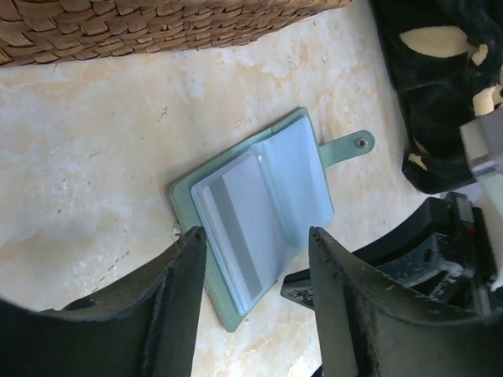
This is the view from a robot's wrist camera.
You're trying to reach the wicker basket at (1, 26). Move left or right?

left

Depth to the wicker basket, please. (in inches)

4.3

